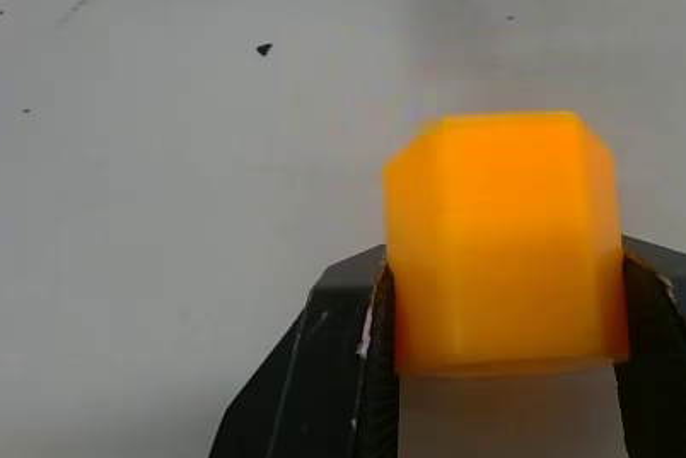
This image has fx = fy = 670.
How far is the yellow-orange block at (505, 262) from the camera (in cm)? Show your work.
Actual size ~ 3.1 cm
Edge pixels: (497, 114), (511, 372)
Apparent size = sqrt((511 - 497)**2 + (372 - 114)**2) = 258 px
Distance = focal length * actual size / apparent size = 670 * 3.1 / 258 = 8.1 cm
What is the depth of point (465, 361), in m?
0.08
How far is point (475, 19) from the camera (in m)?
0.12
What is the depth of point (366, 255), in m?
0.09
